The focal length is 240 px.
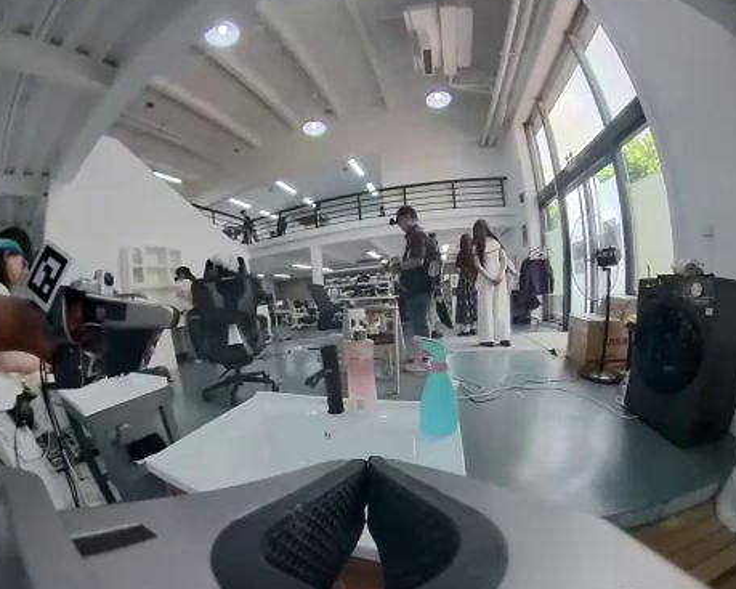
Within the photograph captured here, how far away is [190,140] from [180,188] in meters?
2.23

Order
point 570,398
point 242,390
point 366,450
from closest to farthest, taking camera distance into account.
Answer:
point 366,450
point 570,398
point 242,390

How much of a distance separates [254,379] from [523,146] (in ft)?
22.24

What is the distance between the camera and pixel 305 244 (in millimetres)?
7084

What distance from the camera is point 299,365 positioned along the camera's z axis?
294.8 centimetres

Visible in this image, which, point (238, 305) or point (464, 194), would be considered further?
point (464, 194)

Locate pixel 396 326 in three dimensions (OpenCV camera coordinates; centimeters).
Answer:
(21.7, 23.7, 180.4)

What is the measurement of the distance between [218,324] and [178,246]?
10.638 ft

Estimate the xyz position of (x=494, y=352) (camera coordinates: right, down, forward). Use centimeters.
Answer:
(160.2, 68.6, 280.9)

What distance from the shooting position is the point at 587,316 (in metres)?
2.06

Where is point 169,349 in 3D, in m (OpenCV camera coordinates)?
(-2.939, 0.697, 2.929)

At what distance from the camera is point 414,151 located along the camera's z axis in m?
6.56

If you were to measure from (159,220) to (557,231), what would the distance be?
7.20 meters

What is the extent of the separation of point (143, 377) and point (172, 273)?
3.51 m

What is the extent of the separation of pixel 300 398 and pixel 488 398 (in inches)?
59.50

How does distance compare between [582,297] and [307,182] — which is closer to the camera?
[582,297]

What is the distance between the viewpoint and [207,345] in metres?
1.70

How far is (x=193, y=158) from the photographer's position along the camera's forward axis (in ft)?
22.83

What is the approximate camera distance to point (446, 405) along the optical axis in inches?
17.69

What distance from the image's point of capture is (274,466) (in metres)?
0.40

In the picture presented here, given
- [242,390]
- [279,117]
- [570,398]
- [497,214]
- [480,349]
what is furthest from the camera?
[279,117]

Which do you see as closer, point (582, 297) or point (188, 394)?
point (188, 394)

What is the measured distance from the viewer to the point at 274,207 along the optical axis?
809.1 centimetres
